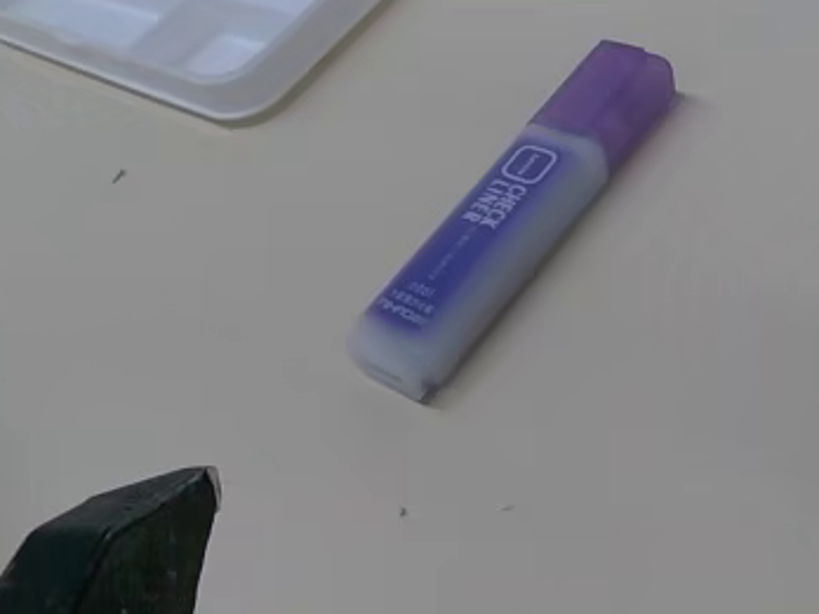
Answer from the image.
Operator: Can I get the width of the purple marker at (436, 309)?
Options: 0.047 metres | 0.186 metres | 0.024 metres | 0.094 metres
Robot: 0.024 metres
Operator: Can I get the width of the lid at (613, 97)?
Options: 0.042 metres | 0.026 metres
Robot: 0.026 metres
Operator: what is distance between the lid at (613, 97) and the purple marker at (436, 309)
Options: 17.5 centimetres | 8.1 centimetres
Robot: 8.1 centimetres
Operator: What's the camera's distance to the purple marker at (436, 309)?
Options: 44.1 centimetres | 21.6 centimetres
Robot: 21.6 centimetres
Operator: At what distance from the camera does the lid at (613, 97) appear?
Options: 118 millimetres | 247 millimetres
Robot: 247 millimetres
